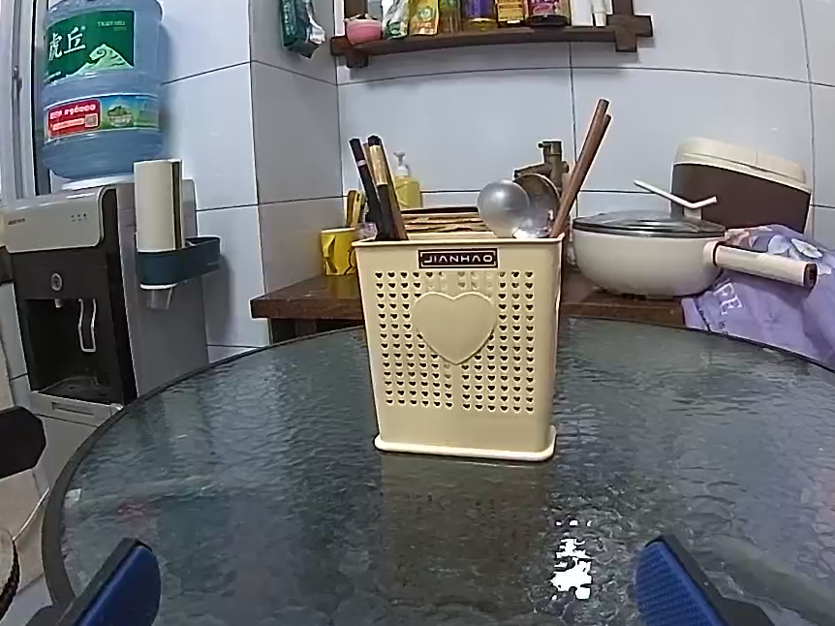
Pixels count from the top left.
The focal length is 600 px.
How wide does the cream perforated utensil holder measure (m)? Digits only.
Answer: 0.134
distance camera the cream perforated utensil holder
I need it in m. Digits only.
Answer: 0.402
